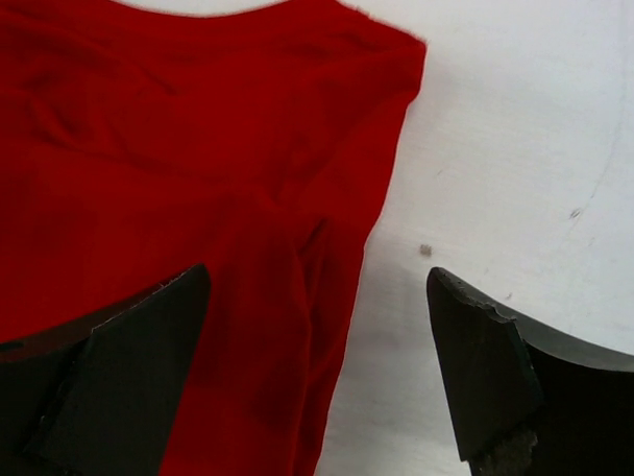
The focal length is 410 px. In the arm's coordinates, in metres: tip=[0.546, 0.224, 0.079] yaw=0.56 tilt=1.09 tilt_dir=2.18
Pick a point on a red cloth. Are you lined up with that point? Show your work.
Red cloth: at (170, 142)
Going straight down, the gripper lands at: (328, 285)
Gap right in the picture ≈ -0.083 m
Gap up in the picture ≈ 0.072 m
Picture right, in the arm's axes = (cos(yaw), sin(yaw)) = (cos(0.56), sin(0.56)) = (0.847, 0.531)
Picture up, in the arm's axes = (-sin(yaw), cos(yaw)) = (-0.531, 0.847)
Move = gap right × picture right + gap up × picture up = -0.083 × (0.847, 0.531) + 0.072 × (-0.531, 0.847) = (-0.109, 0.017) m
Goal = tip + move = (0.546, 0.224) + (-0.109, 0.017) = (0.437, 0.241) m
Length of the move = √((-0.109)² + 0.017²) = 0.110 m
Lined up (within 0.02 m)? 0.110 ≥ 0.02, so no
